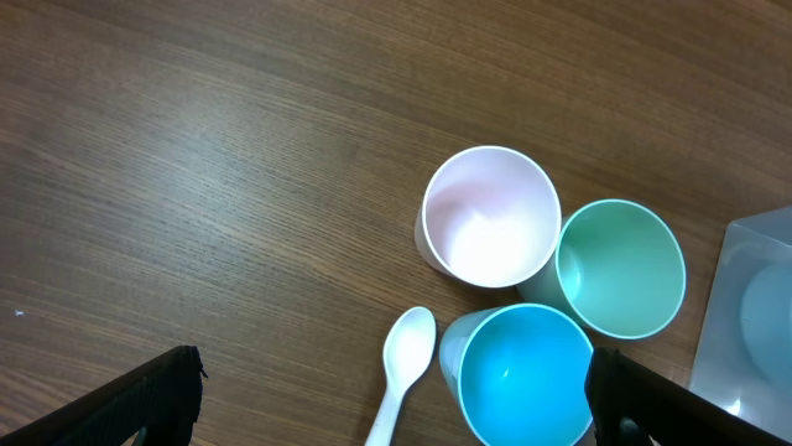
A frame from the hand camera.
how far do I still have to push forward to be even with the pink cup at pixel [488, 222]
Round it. Something like 19 centimeters.
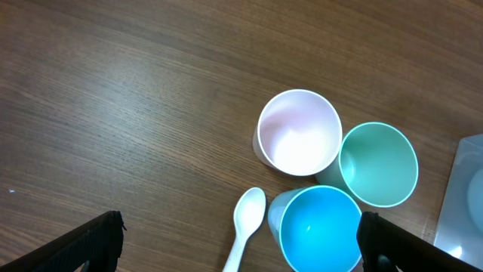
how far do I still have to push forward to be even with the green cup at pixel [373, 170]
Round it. Something like 15 centimeters.
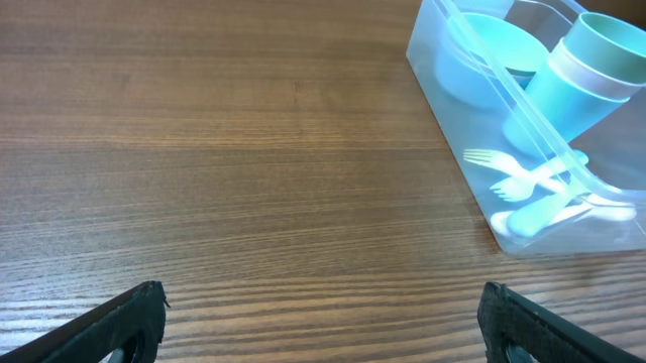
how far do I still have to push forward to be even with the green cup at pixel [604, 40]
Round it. Something like 20 centimeters.
